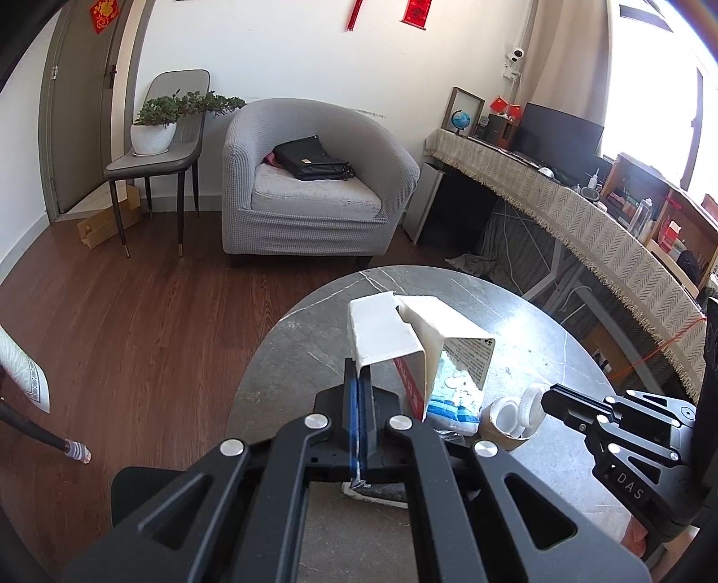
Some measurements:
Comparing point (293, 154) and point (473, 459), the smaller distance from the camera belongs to point (473, 459).
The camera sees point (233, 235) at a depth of 89.2 cm.
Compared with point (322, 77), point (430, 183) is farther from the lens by 34.7 cm.
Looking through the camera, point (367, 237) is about 105.8 cm away.
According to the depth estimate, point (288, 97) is 108.3 cm from the camera.
